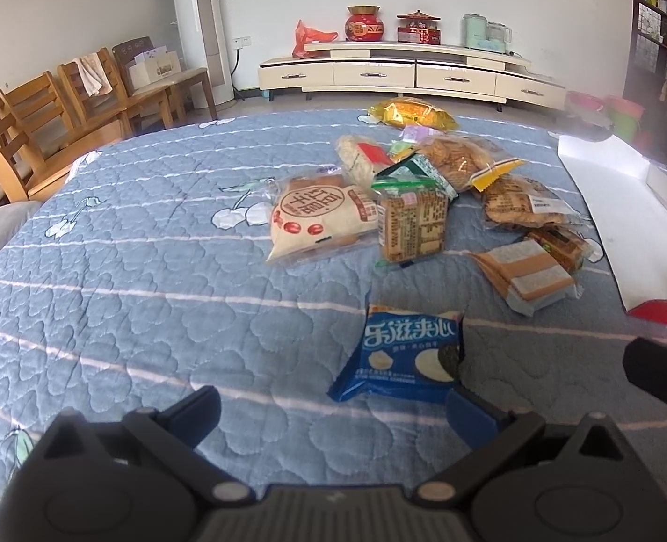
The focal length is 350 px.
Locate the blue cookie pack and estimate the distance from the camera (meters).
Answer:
(405, 354), 0.163 meters

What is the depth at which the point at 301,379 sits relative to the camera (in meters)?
0.17

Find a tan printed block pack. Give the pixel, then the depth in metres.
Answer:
[412,223], 0.225 metres

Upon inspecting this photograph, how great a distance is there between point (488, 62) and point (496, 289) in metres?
2.42

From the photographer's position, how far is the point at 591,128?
1.53 m

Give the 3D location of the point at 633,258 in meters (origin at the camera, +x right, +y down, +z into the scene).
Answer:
(0.262, -0.020, 0.222)

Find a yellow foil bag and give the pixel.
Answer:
[412,113]

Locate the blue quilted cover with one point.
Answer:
[127, 298]

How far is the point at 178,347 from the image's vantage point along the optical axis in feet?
0.63

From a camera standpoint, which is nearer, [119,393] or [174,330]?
[119,393]

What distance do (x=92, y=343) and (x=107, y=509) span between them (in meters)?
0.20

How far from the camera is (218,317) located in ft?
0.68

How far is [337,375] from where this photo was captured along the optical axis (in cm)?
17.0

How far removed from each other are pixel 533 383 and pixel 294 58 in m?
2.67

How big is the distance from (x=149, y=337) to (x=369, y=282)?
147 millimetres

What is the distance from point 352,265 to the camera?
0.769ft

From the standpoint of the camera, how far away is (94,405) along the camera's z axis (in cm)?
16.2

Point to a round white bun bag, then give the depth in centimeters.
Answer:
[319, 218], 24.6 centimeters

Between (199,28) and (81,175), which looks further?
(199,28)

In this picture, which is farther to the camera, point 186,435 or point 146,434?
point 186,435

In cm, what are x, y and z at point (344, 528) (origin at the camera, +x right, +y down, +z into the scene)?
(0.2, 4.3, 4.7)

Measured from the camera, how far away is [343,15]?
202.4 centimetres
